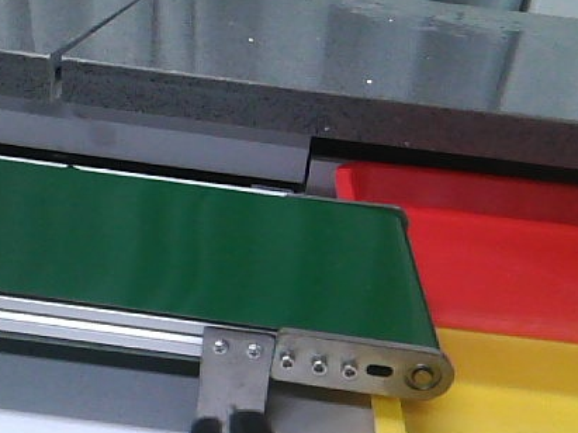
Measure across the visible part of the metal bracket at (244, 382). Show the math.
Actual span ≈ 3.2 cm
Endpoints: (201, 378), (268, 385)
Apparent span = √((268 - 201)² + (385 - 378)²) = 67 px
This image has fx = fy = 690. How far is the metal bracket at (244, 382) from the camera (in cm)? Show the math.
Depth = focal length × actual span / apparent span = 690 × 3.2 / 67 = 33.0 cm
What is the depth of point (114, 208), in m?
0.405
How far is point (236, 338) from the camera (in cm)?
31.7
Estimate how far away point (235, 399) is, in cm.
33.5
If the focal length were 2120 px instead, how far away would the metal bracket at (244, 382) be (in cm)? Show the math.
Depth = focal length × actual span / apparent span = 2120 × 3.2 / 67 = 101.3 cm
